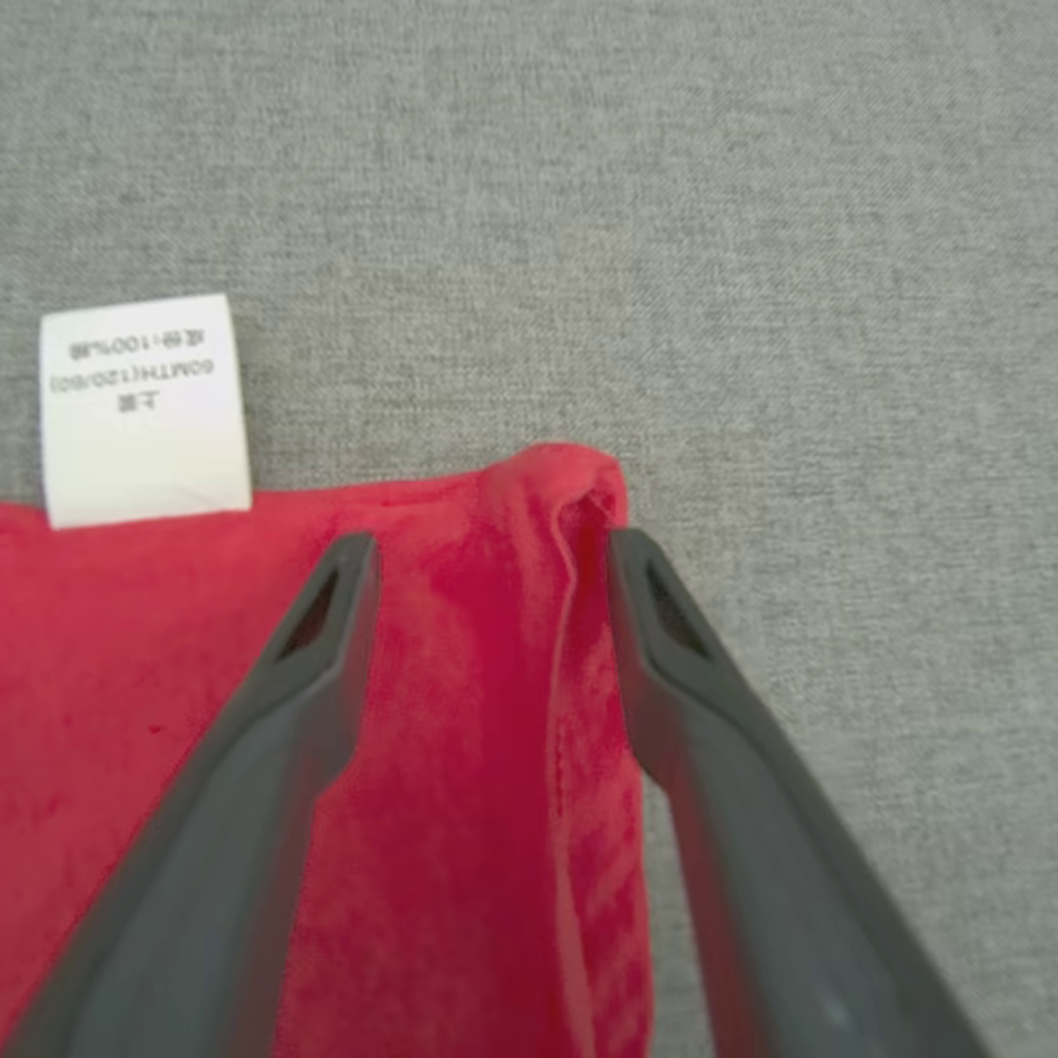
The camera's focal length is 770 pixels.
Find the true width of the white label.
0.027 meters
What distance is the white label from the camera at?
0.107 meters
